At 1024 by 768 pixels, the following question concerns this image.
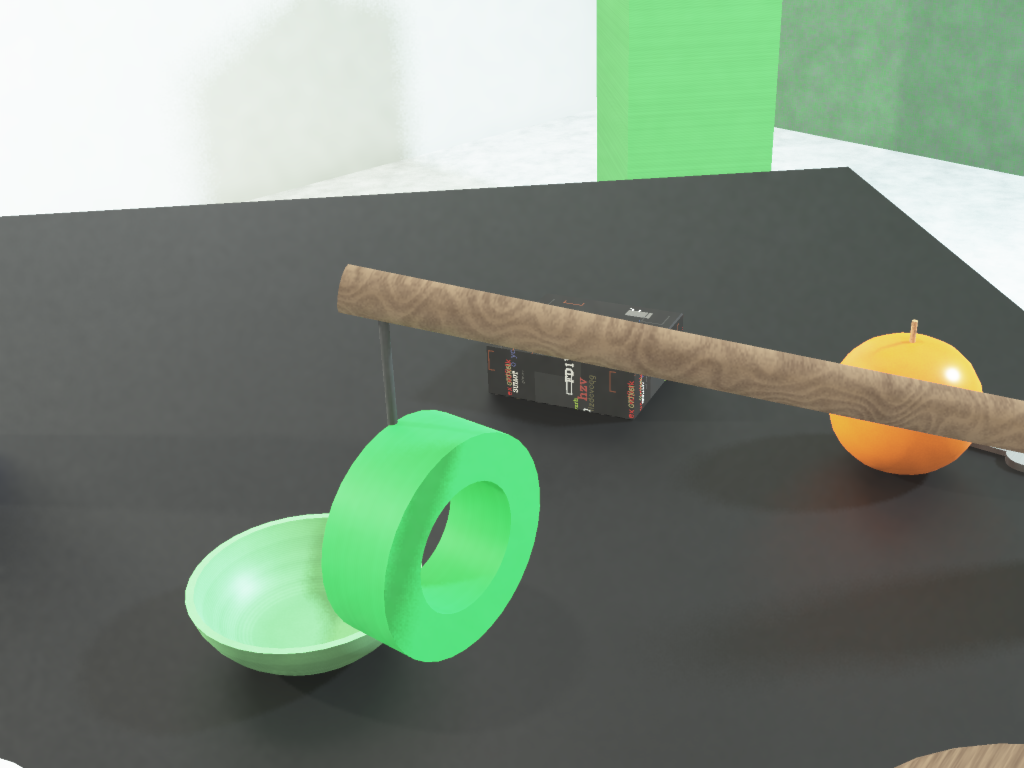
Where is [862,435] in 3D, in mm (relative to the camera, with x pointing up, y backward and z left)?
(-23, -519, -155)

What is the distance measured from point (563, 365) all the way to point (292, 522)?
0.600ft

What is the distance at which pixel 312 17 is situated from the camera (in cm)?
304.9

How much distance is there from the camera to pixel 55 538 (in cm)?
51.8

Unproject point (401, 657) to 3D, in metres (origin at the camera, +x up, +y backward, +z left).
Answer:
(-0.102, -0.438, 0.041)

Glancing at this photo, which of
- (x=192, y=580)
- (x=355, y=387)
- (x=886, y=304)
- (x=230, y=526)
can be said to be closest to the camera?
(x=192, y=580)

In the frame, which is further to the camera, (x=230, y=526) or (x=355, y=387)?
(x=355, y=387)

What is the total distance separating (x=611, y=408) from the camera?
599mm

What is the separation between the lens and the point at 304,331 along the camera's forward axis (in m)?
0.712

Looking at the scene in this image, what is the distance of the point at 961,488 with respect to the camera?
52.9 cm

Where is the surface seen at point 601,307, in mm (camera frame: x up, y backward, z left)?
(43, -655, -50)

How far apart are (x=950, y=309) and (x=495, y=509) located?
0.509 meters

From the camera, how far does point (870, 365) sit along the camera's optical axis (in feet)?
1.702

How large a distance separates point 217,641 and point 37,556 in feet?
0.469

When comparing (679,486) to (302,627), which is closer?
(302,627)

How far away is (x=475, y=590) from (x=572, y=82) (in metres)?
3.623

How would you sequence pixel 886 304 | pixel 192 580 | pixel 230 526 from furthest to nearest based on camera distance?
pixel 886 304 > pixel 230 526 > pixel 192 580

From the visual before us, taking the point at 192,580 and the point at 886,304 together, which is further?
the point at 886,304

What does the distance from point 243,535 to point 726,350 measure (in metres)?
0.278

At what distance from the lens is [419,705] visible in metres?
0.414

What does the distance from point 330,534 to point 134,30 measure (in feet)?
9.069

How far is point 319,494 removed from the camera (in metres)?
0.543

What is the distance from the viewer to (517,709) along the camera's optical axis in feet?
1.347
